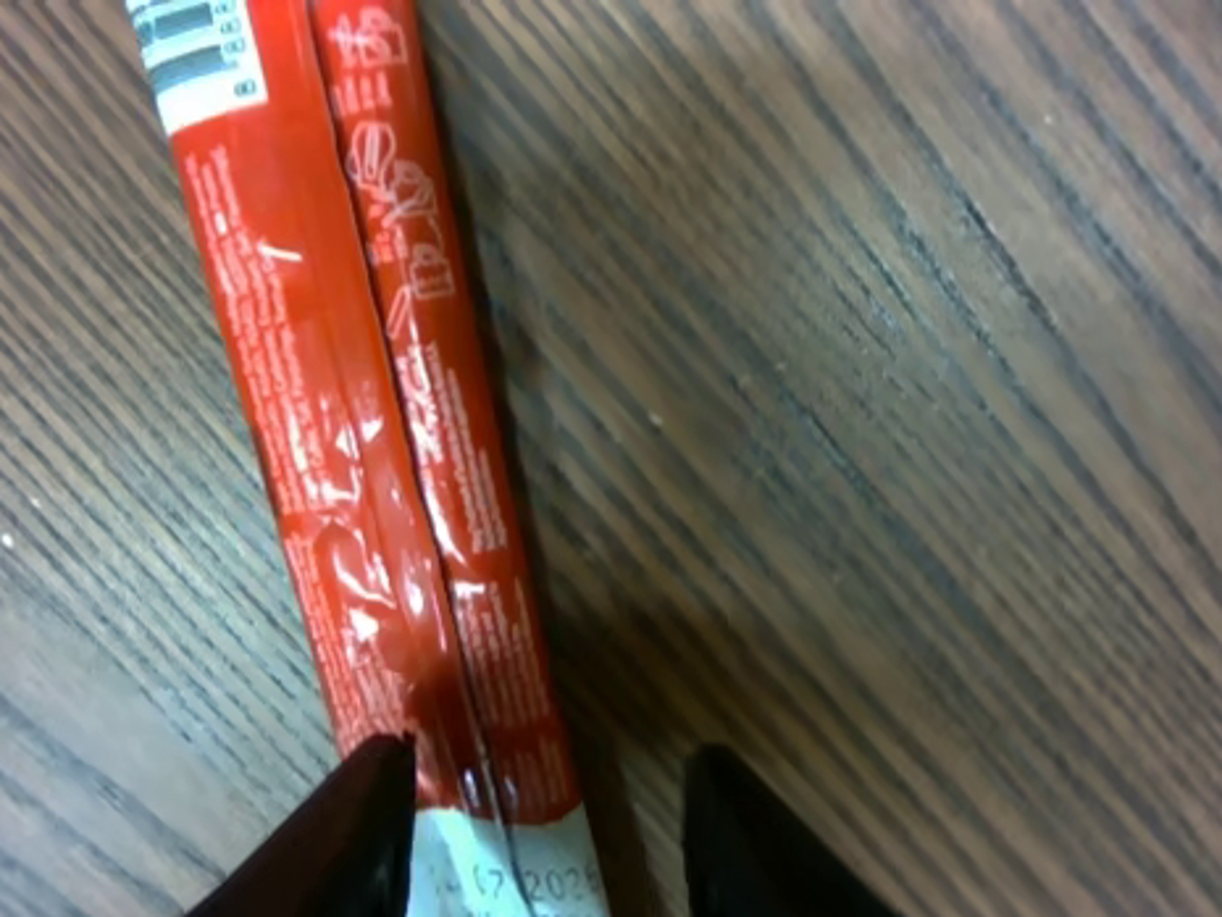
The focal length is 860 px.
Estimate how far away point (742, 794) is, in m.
0.08
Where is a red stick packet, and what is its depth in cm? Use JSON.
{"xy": [356, 353], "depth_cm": 8.8}
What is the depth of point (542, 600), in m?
0.10
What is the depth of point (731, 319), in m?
0.10
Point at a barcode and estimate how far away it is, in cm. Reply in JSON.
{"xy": [185, 82], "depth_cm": 8.6}
